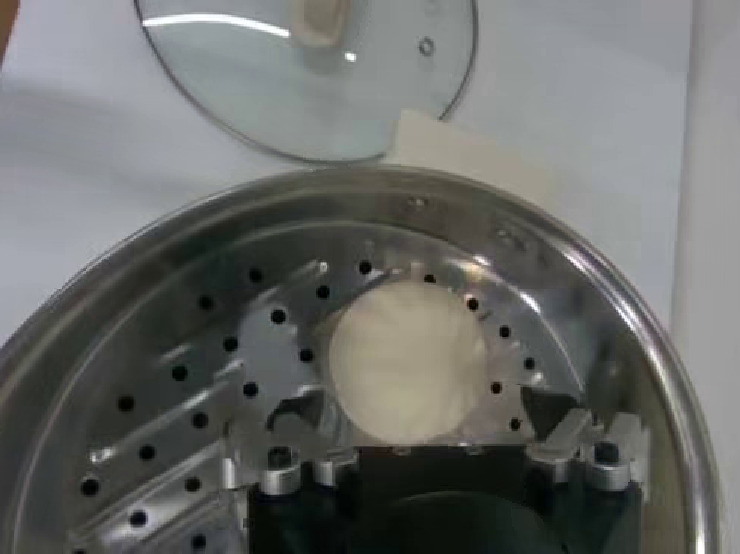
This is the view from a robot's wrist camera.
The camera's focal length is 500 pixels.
How far does pixel (377, 404) lie from the point of view of this shot? Answer: 24.0 cm.
What's the distance to pixel (308, 191) from the camera position? Answer: 17.8 cm.
I'd like the distance from the camera to pixel (632, 42). Answer: 50.1 cm.
When you look at this picture and think about how far things are from the camera, which would you say is nearer, pixel (461, 392) or pixel (445, 100)? Answer: Pixel (461, 392).
how far away is pixel (460, 140) from the camera in this shot Answer: 22.1 cm.
What is the distance between pixel (308, 191) and pixel (632, 42), measured point to point? Answer: 48.7 cm.
what is distance of pixel (42, 243) to the camera Answer: 36.0 cm.
how far between pixel (42, 243) and pixel (377, 404) Answer: 27.5 cm.
